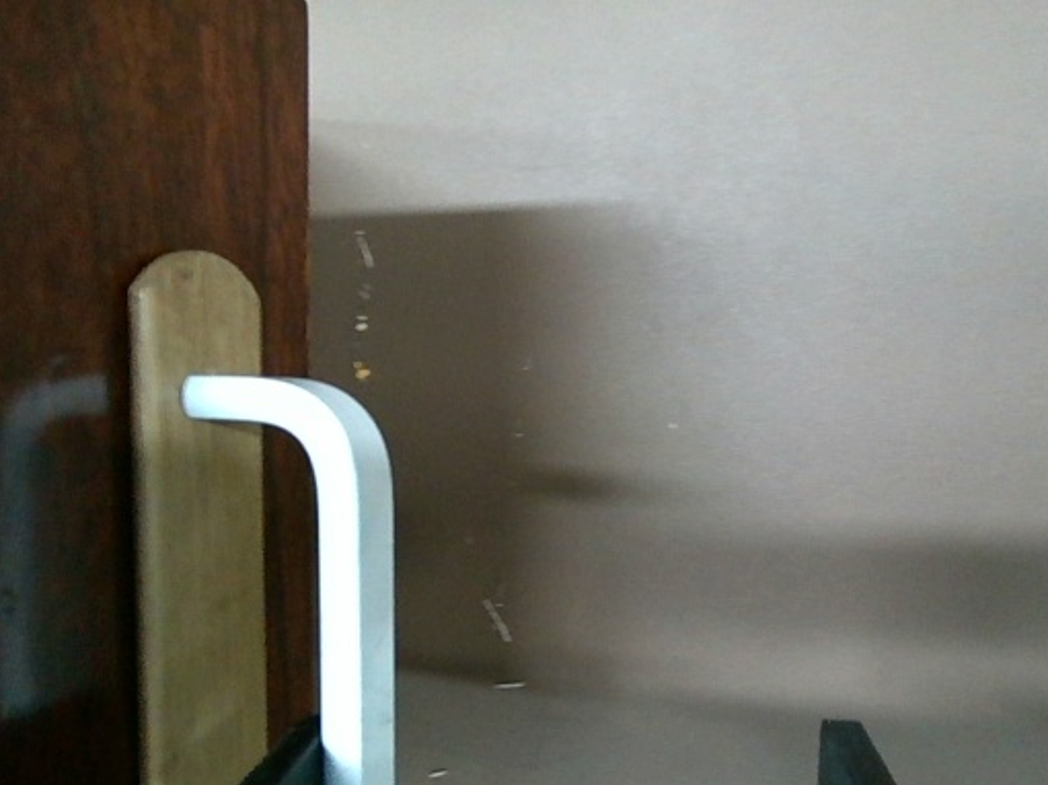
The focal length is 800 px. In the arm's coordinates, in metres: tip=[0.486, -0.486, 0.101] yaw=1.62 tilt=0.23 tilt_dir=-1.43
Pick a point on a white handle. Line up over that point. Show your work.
White handle: at (340, 438)
Where the gripper would land: (680, 584)
Gap right in the picture ≈ -0.031 m
Gap up in the picture ≈ 0.067 m
Picture right, in the arm's axes = (cos(yaw), sin(yaw)) = (cos(1.62), sin(1.62)) = (-0.049, 0.999)
Picture up, in the arm's axes = (-sin(yaw), cos(yaw)) = (-0.999, -0.049)
Move = gap right × picture right + gap up × picture up = -0.031 × (-0.049, 0.999) + 0.067 × (-0.999, -0.049) = (-0.065, -0.034) m
Goal = tip + move = (0.486, -0.486) + (-0.065, -0.034) = (0.421, -0.520) m
Length of the move = √((-0.065)² + (-0.034)²) = 0.073 m
Lined up to begin with (within 0.02 m)? 0.073 ≥ 0.02, so no
